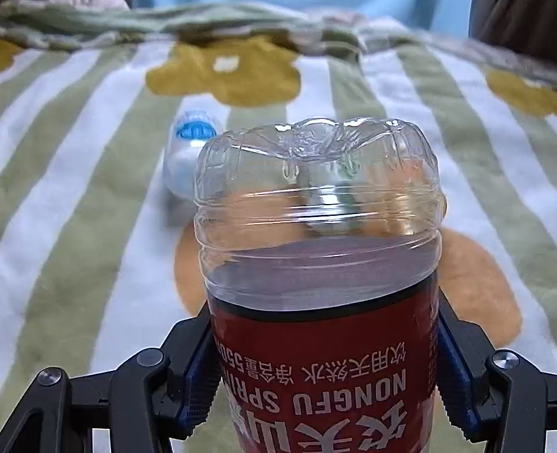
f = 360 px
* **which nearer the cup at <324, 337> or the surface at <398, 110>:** the cup at <324, 337>
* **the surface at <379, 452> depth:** 78 millimeters
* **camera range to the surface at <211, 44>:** 562 millimeters
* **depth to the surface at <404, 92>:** 482 millimeters
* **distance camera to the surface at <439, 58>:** 537 millimeters
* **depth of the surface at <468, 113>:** 431 millimeters
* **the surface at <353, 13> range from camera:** 775 millimeters
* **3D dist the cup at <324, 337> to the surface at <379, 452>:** 38 millimeters
